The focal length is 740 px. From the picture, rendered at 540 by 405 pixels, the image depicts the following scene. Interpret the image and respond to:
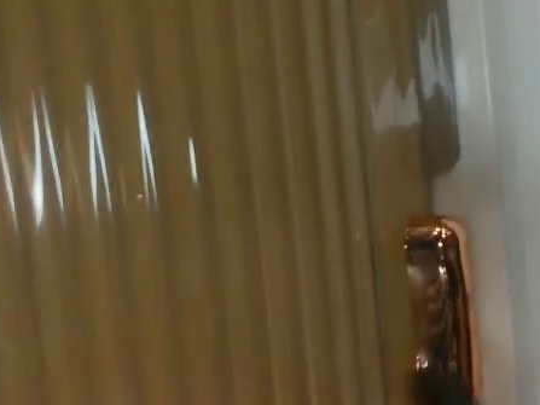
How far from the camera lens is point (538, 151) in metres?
0.288

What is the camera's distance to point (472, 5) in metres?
0.172

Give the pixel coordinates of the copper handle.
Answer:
(440,299)

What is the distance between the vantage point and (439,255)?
0.165 m

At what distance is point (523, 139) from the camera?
0.942 feet
